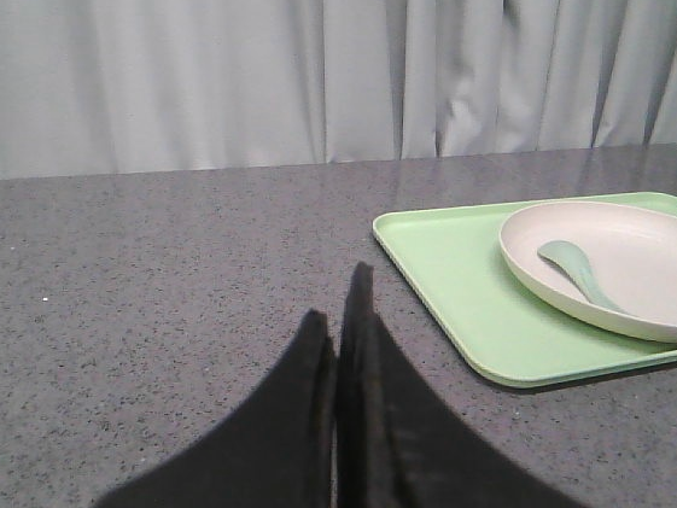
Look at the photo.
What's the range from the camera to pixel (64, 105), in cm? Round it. 67 cm
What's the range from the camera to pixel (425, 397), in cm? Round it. 9 cm
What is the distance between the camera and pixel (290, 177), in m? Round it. 0.74 m
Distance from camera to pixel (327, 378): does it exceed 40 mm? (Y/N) Y
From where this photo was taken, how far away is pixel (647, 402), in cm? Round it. 39 cm
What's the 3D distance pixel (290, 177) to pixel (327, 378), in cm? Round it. 65 cm
